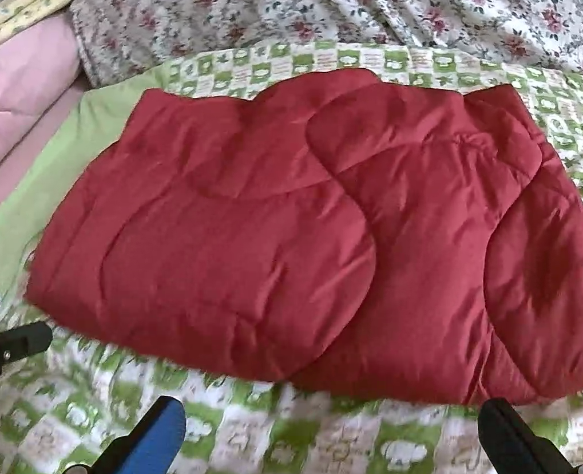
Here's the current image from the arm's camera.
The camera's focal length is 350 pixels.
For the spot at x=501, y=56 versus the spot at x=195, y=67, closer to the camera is the spot at x=501, y=56.
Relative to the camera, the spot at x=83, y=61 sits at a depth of 28 in.
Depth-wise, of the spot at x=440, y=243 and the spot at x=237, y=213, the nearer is the spot at x=440, y=243.
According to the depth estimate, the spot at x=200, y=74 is 25 in from the camera.
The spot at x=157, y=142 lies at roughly 13 in from the camera.
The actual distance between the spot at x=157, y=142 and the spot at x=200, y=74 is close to 16 in.
